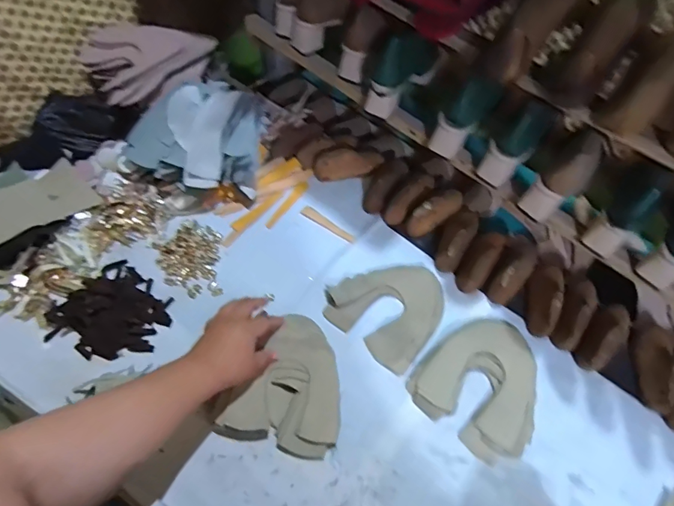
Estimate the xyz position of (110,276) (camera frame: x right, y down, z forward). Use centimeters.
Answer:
(-36.6, 3.7, 71.9)

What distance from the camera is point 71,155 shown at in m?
0.809

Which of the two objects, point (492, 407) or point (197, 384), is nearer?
point (197, 384)

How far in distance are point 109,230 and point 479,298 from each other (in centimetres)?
63.8

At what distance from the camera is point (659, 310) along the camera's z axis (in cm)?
90.5

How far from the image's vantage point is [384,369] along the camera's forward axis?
66.4cm

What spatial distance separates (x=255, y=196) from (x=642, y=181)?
600 millimetres

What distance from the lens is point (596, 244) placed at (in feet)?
2.190

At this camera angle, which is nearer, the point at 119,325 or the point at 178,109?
the point at 119,325

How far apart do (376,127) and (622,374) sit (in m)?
0.672

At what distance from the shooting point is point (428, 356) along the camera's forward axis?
2.211 ft

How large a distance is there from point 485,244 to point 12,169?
0.847 m

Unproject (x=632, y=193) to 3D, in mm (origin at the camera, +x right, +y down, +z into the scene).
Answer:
(415, -84, 625)

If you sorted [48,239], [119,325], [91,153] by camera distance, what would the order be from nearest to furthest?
[119,325]
[48,239]
[91,153]

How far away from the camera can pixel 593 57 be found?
49.9cm

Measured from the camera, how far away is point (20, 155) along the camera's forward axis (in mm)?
802

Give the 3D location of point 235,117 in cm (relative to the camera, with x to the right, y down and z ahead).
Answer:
(-17.5, -23.3, 76.5)

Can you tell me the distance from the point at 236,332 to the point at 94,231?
0.350 meters

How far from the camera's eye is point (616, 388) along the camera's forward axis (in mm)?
675

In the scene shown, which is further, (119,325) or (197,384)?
(119,325)

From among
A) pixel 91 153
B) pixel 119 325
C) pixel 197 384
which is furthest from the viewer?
pixel 91 153

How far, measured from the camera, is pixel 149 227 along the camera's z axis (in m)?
0.770

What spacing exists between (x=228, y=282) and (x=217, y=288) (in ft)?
0.064
